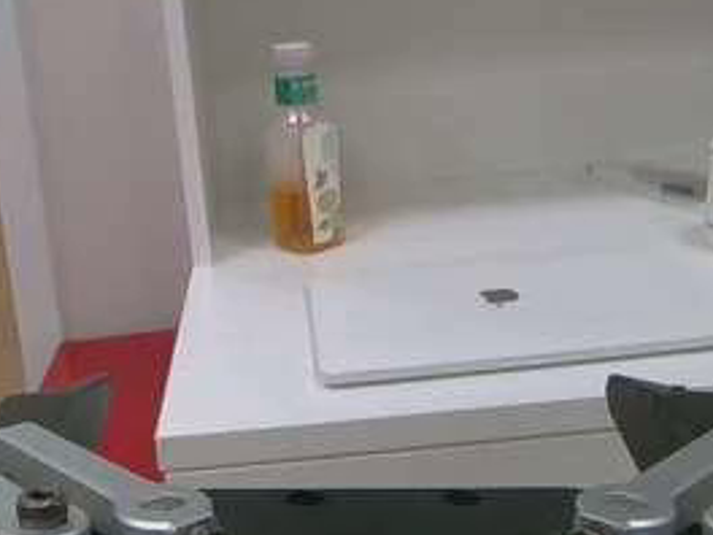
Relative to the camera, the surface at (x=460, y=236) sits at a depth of 42 inches.
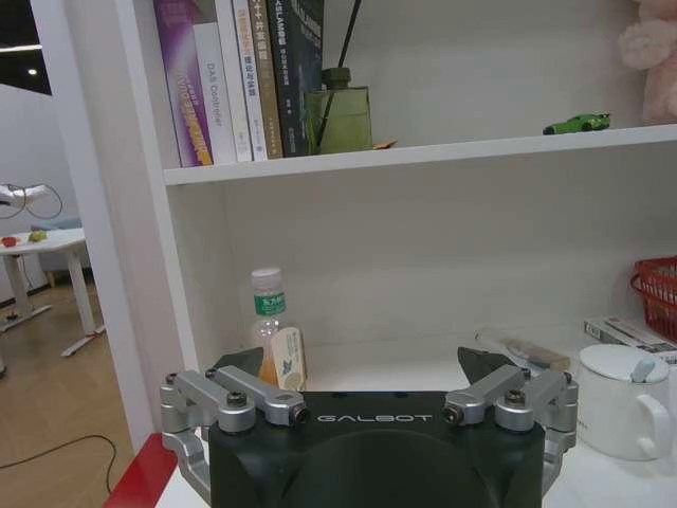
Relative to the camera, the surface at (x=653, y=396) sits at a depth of 17 inches.
